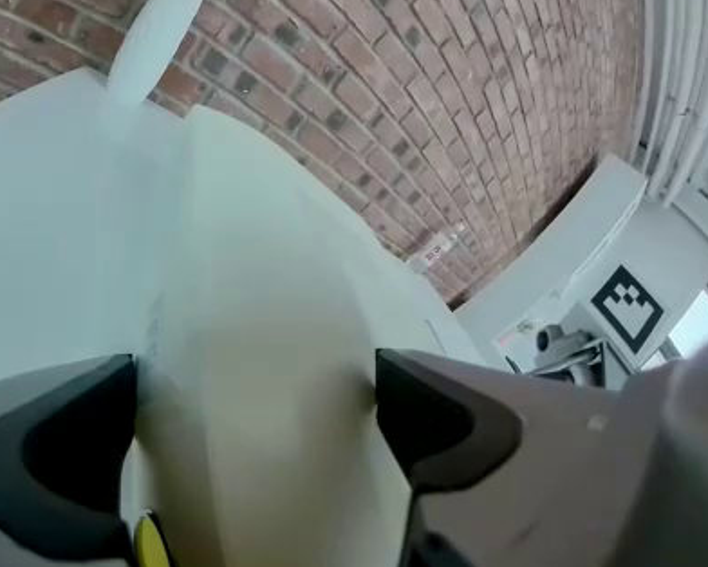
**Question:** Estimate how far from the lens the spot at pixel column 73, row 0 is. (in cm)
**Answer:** 11.1 centimetres.

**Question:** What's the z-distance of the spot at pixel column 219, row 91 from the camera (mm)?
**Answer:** About 342 millimetres.

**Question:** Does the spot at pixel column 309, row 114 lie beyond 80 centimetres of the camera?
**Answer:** No.

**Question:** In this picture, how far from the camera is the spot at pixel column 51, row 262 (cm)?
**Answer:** 9.6 centimetres.

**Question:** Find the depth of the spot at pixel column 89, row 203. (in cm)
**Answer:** Approximately 13.4 centimetres.

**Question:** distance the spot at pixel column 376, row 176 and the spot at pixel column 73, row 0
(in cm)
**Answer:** Just about 71.2 centimetres.

